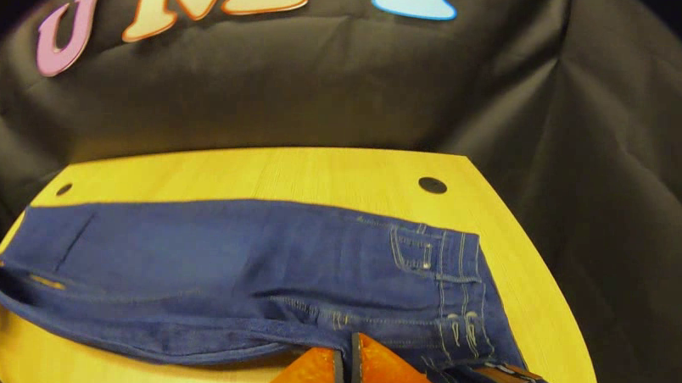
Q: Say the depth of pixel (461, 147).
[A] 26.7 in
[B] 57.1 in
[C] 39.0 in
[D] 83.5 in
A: A
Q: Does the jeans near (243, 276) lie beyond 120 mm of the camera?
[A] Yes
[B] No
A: A
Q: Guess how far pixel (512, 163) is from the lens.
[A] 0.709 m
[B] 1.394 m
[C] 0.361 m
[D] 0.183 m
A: A
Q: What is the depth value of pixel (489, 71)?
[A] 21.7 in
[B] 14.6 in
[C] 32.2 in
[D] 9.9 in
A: A
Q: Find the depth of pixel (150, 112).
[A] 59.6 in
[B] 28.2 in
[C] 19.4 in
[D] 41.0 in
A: C
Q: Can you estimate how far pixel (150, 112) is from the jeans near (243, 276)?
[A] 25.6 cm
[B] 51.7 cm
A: B
